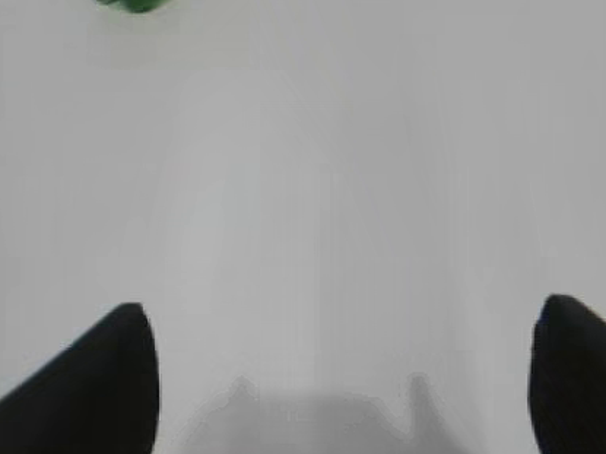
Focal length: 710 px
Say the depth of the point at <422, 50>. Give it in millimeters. 381 millimeters
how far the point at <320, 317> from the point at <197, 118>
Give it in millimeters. 128 millimeters
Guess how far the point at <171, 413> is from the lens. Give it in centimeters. 28.0 centimeters
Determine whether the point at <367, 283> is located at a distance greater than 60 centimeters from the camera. nope
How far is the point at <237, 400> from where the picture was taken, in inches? 11.0 inches
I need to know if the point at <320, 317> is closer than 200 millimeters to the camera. nope
